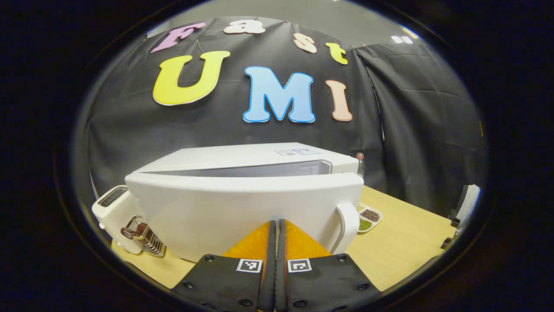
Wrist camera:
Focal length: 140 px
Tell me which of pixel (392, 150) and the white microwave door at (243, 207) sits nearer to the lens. The white microwave door at (243, 207).
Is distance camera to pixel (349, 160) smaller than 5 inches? No.
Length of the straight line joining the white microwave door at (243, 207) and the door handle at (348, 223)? Roughly 4.4 inches.
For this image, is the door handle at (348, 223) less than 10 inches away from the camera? Yes.
